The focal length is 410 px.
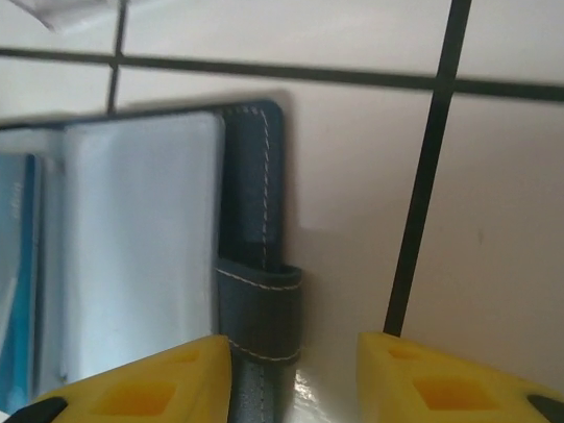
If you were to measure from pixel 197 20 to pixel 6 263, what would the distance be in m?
0.100

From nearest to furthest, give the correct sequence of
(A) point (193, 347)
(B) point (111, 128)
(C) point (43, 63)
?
(A) point (193, 347) → (B) point (111, 128) → (C) point (43, 63)

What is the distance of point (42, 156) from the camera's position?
0.437ft

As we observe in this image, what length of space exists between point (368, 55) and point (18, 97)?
134 millimetres

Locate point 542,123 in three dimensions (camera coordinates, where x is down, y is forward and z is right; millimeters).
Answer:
(-17, 79, 51)

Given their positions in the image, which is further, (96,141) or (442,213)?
(96,141)

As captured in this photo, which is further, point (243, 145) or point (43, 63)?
point (43, 63)

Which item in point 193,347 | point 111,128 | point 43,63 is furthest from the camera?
point 43,63

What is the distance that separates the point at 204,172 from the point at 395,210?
4.7 centimetres

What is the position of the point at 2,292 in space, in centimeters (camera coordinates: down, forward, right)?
(2.7, 13.7, -9.3)

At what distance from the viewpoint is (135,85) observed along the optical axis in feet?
0.416

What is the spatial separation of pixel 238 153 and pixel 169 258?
0.034m

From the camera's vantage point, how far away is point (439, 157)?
0.088m

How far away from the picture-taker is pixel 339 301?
9.9 cm

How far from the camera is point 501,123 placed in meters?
0.082

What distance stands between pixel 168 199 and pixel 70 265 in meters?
0.051

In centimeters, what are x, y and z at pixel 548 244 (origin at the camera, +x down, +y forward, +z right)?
(0.6, 7.9, 5.2)

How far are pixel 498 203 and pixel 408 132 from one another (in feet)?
0.078

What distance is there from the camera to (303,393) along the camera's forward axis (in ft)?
0.343

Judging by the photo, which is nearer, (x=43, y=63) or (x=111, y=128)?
(x=111, y=128)

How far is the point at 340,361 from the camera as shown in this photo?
100mm

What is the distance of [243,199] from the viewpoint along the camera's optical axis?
0.336 ft

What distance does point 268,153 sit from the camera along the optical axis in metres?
0.102
